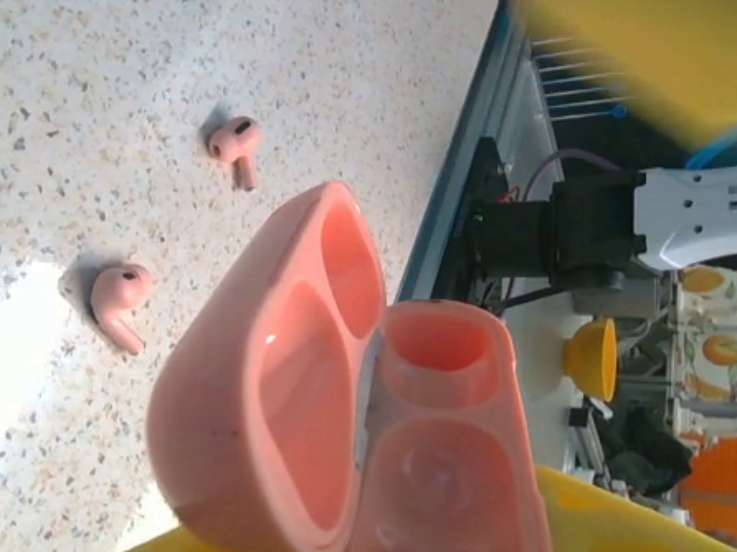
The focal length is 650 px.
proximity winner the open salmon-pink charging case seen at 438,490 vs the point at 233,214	the open salmon-pink charging case seen at 438,490
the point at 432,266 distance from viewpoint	19 in
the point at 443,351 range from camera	4 in
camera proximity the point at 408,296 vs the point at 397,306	the point at 397,306
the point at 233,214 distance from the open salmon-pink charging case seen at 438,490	9 in
